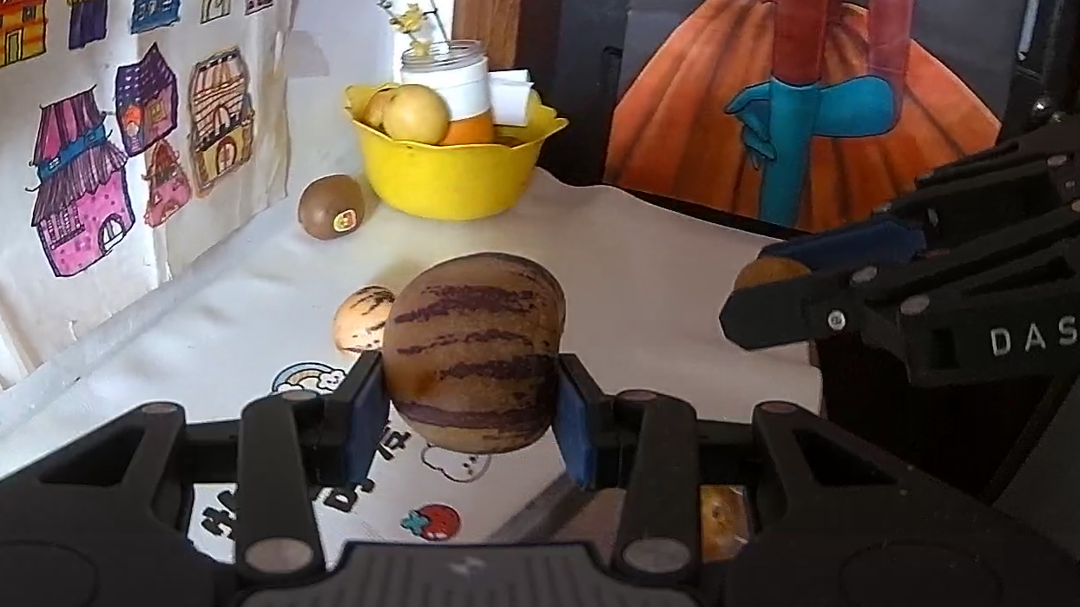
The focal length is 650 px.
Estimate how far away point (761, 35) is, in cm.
79.5
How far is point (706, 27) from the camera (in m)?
0.82
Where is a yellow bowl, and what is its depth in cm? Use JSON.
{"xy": [469, 180], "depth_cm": 58.2}
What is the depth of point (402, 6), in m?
0.66
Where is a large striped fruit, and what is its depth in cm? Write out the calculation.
Pixel: (473, 333)
Edge pixels: (461, 453), (481, 254)
Size in pixels = sqrt((481 - 461)^2 + (453 - 254)^2) = 200 px
True size ≈ 4.5 cm
Depth = focal length * true size / size in pixels = 650 * 4.5 / 200 = 14.6 cm
